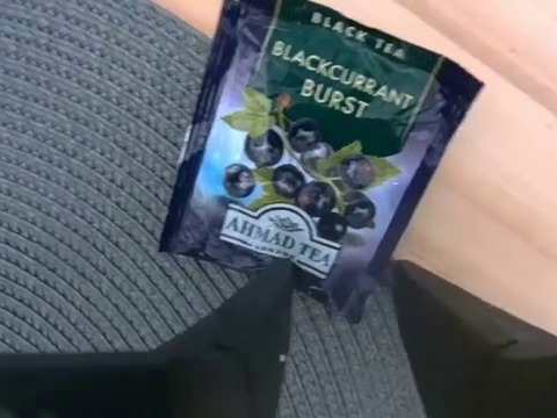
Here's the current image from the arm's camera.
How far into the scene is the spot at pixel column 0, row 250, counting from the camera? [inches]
5.2 inches.
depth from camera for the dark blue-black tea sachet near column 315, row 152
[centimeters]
9.7 centimeters.
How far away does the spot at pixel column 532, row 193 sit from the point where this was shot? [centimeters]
10.2 centimeters.
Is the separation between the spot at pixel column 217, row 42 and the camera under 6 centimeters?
No.
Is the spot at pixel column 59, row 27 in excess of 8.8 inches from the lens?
No.
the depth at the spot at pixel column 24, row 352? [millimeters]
136 millimeters.
